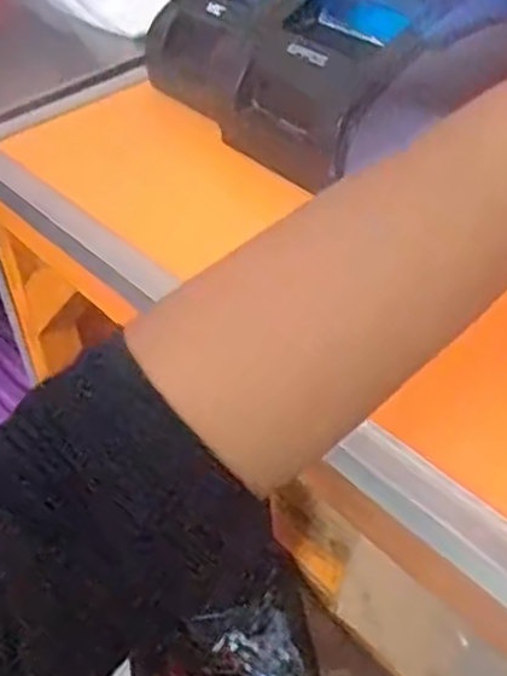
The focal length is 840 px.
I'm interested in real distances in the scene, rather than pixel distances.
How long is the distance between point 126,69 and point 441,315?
527mm

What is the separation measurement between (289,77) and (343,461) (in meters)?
0.29

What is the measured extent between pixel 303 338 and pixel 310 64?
0.33 meters

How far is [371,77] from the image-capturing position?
20.65 inches

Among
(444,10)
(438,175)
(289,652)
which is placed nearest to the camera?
(438,175)

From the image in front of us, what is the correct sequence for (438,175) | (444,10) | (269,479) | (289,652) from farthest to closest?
1. (289,652)
2. (444,10)
3. (269,479)
4. (438,175)

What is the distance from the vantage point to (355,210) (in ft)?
0.86

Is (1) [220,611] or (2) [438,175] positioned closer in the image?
(2) [438,175]

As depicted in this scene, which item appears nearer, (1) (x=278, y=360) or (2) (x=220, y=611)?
(1) (x=278, y=360)

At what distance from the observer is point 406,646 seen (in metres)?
0.84

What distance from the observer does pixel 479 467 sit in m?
0.49

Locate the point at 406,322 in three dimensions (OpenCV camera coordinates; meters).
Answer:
(0.050, -0.005, 0.276)

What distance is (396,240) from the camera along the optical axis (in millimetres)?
264

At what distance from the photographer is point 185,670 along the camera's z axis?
955mm

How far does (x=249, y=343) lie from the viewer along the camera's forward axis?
0.27 metres

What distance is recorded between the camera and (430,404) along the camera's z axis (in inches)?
19.37

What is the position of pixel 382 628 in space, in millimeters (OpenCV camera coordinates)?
(126, 287, 850)

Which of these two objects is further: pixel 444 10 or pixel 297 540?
pixel 297 540

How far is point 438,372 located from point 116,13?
1.664 feet

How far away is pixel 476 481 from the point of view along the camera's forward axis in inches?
19.52

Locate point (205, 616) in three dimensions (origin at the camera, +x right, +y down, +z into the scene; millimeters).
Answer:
(-55, 316, 964)

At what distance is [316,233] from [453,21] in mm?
319
